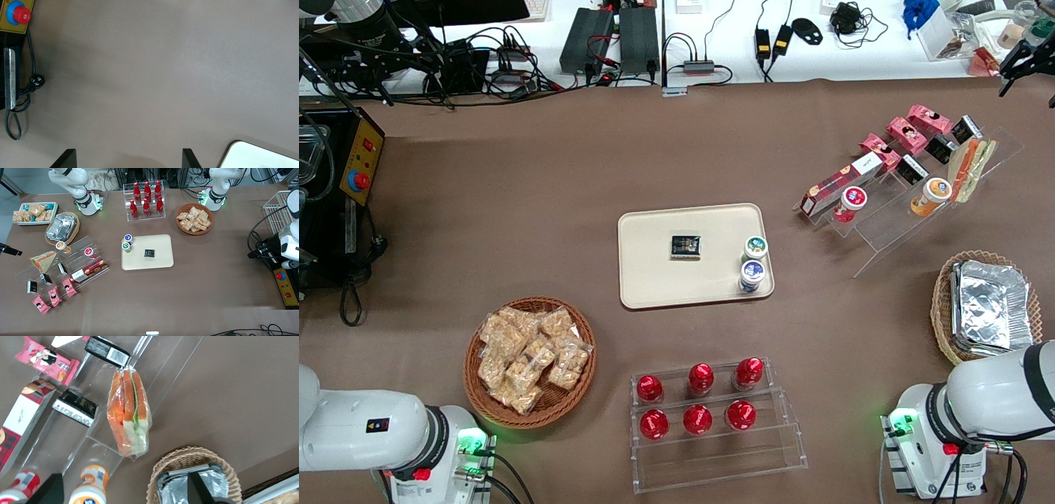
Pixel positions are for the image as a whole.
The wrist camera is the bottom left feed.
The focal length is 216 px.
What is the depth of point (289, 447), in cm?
56.8
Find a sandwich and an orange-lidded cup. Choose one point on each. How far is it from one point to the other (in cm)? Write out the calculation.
Sandwich: pixel (129, 411), depth ≈ 27.3 cm
Orange-lidded cup: pixel (88, 501), depth ≈ 31.9 cm
Offset across the image ≈ 15.1 cm
Depth offset = 31.9 − 27.3 = 4.6 cm
Distance = √(offset across the image² + depth offset²) = √(15.1² + 4.6²) = 15.8 cm
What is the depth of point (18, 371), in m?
0.494
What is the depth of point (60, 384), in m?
0.490
